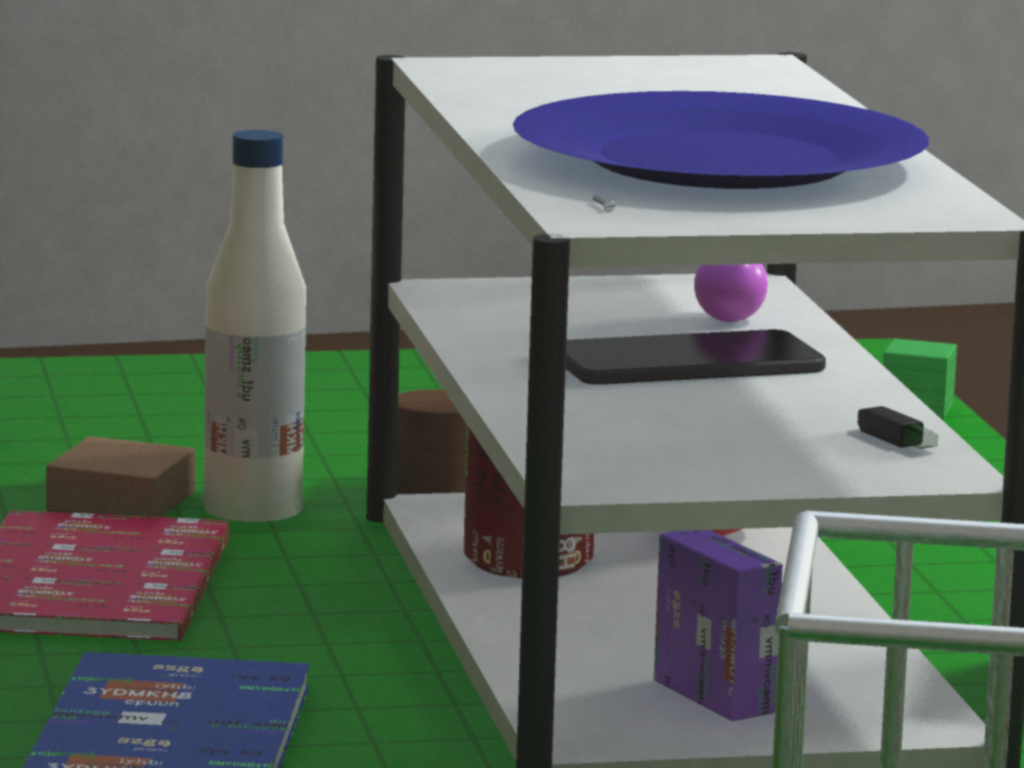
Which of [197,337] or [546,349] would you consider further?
[197,337]

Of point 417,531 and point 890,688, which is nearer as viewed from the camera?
point 890,688

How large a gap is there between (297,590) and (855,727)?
0.385 meters

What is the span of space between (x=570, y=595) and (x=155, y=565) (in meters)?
0.241

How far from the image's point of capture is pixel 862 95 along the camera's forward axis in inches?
231.99

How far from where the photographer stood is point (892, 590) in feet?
7.637

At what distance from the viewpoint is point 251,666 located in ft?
6.979

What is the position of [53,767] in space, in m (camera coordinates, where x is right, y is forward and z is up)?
(-0.225, 1.974, -0.188)

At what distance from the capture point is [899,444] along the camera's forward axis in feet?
6.806

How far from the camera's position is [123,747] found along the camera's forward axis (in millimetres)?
2004

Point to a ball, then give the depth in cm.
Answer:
[731,290], 229.7 cm

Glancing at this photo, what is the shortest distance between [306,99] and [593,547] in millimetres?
3401

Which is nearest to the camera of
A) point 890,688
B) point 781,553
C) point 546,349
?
point 890,688

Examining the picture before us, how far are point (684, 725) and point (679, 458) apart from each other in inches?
5.39

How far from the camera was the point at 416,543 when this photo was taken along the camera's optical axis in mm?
2339

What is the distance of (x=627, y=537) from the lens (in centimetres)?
236.3

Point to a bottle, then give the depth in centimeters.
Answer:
[255, 348], 239.2 centimeters

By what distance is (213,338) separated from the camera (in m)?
2.402

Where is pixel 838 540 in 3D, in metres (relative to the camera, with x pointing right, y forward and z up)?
(0.196, 2.419, -0.094)
